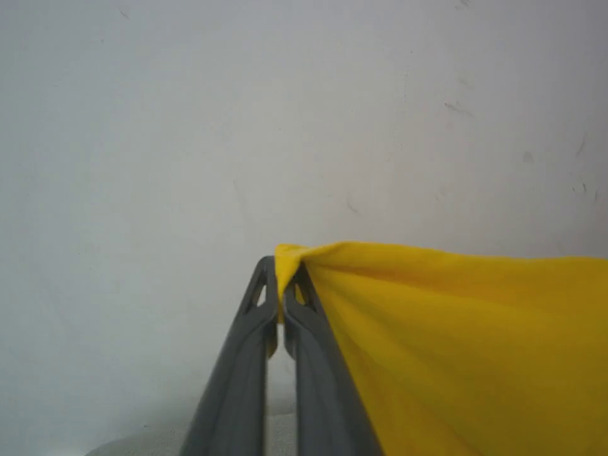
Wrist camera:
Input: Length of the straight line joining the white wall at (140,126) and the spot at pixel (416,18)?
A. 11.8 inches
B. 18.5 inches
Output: A. 11.8 inches
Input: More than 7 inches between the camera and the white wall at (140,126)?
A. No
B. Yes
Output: B. Yes
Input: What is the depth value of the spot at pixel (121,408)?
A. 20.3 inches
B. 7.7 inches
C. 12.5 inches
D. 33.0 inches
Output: A. 20.3 inches
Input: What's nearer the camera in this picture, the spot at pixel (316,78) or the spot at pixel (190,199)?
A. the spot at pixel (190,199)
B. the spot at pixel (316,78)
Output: B. the spot at pixel (316,78)
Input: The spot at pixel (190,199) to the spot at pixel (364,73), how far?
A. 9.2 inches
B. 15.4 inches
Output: A. 9.2 inches
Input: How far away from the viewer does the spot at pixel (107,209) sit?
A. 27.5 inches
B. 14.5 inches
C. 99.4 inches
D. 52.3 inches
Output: B. 14.5 inches
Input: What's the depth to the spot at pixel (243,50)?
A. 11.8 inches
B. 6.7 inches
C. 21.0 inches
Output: A. 11.8 inches
